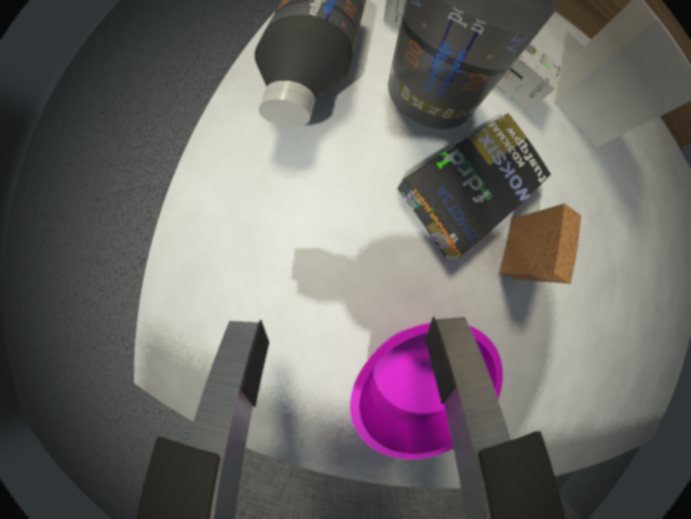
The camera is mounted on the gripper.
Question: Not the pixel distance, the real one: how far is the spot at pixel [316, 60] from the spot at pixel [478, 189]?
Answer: 12 centimeters

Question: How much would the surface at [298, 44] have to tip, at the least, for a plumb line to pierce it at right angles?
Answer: 35°

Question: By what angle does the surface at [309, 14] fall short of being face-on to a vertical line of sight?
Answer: 10°

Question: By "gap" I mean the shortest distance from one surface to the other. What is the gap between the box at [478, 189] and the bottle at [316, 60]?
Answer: 6 centimeters

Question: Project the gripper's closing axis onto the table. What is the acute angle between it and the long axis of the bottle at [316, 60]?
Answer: 80°

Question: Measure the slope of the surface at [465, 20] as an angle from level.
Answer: 90°

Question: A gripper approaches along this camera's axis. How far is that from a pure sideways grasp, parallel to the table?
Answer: 89°

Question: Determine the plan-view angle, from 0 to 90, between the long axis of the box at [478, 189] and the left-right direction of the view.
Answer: 35°

